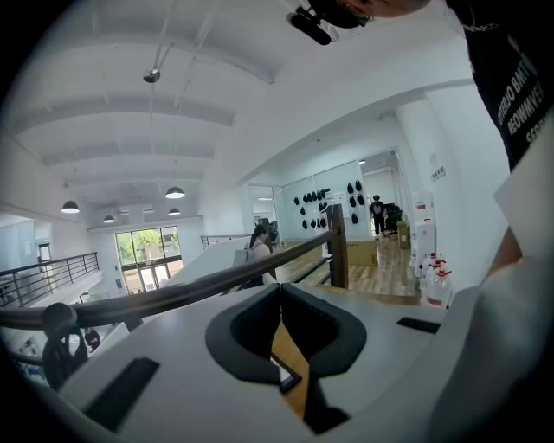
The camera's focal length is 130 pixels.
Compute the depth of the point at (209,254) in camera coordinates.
178.7 centimeters
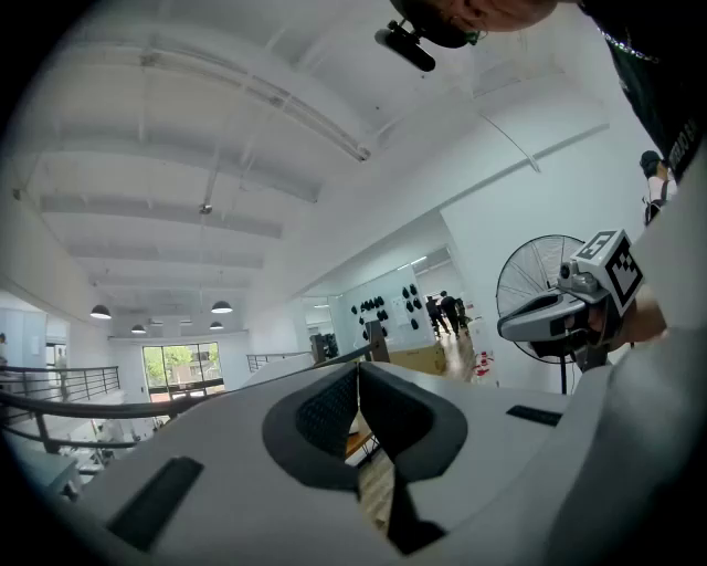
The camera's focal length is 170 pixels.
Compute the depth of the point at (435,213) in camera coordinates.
159.5 centimeters
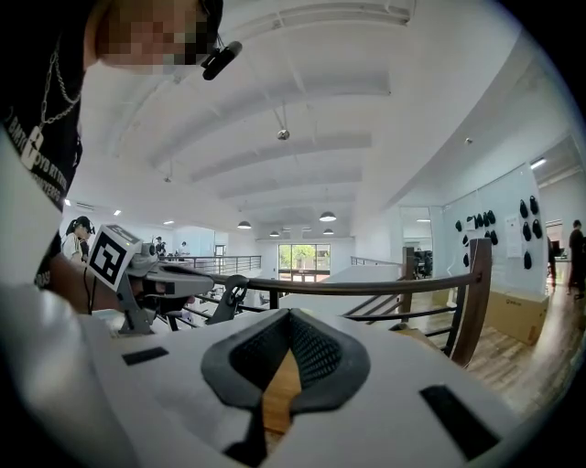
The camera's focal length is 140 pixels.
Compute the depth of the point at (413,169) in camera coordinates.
134.3 centimeters
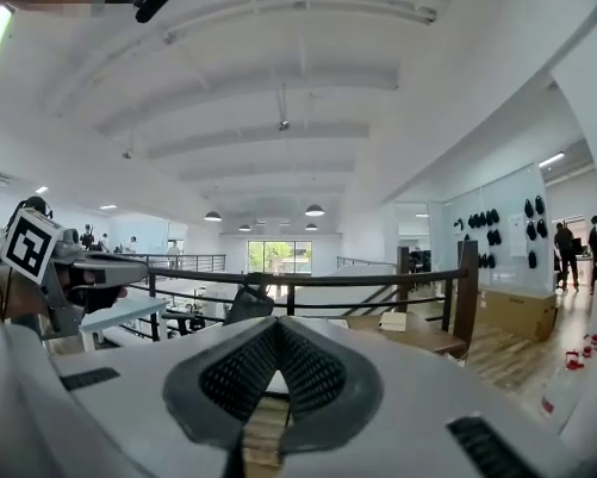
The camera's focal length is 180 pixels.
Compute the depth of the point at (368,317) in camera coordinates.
124.7 centimeters
